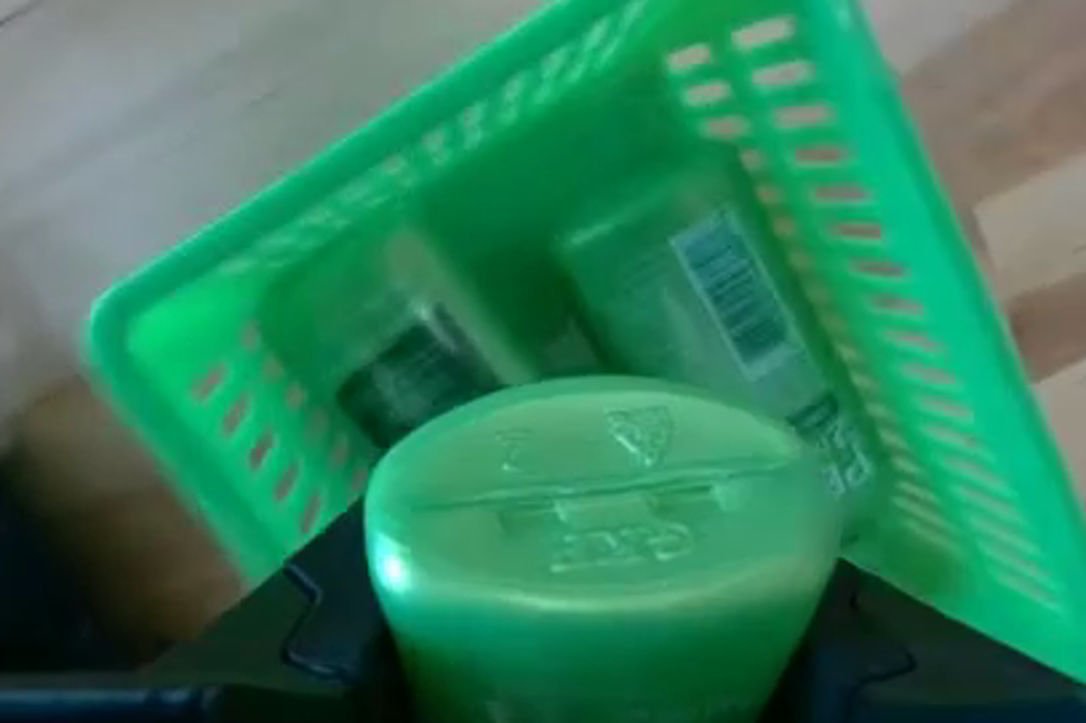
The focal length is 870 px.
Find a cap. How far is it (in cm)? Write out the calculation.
Pixel: (772, 606)
Opposite edges: (372, 574), (828, 574)
Size in the image = 828 − 372 = 456 px
Actual size ≈ 3.4 cm
Distance from the camera = focal length × actual size ÷ size in the image = 870 × 3.4 ÷ 456 = 6.5 cm
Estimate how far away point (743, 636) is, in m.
0.06
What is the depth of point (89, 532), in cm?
19.2
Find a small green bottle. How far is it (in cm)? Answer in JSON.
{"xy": [601, 550], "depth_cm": 6.4}
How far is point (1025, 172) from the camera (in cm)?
19.1
